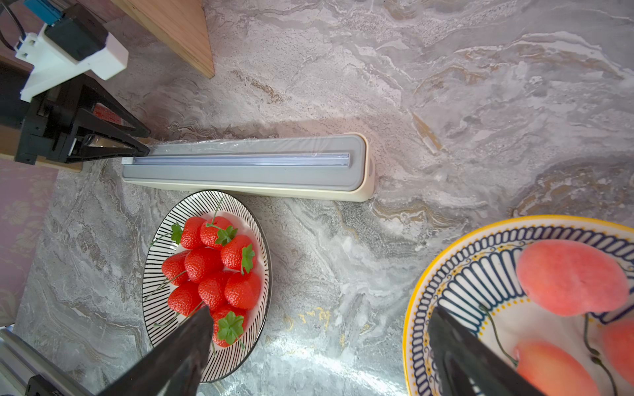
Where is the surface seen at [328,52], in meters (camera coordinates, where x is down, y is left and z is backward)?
(-0.180, -0.015, -0.302)

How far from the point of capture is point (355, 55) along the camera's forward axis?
0.29m

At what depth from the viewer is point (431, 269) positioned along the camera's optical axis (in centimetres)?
18.4

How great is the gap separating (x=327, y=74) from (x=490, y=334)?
0.31 metres

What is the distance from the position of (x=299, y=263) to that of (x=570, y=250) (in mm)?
226

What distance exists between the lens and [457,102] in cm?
23.1

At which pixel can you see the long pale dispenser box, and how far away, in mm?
(247, 171), 238 mm

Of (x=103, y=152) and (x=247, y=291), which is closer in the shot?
(x=247, y=291)

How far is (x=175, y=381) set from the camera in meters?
0.08

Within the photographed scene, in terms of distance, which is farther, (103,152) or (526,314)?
(103,152)

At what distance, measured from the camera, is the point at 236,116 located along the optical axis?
0.34 metres

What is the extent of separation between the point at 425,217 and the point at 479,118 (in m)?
0.11

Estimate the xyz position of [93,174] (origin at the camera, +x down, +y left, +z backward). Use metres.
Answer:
(-0.038, 0.471, -0.467)

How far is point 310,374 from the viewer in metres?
0.24

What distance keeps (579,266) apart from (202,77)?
19.85 inches

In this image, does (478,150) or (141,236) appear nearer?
(478,150)

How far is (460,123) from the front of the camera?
227 millimetres

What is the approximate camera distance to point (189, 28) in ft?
1.16
